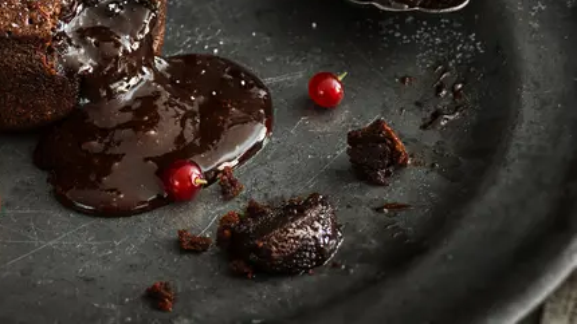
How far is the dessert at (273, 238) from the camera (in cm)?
71.5
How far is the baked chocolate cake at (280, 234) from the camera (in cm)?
71.5
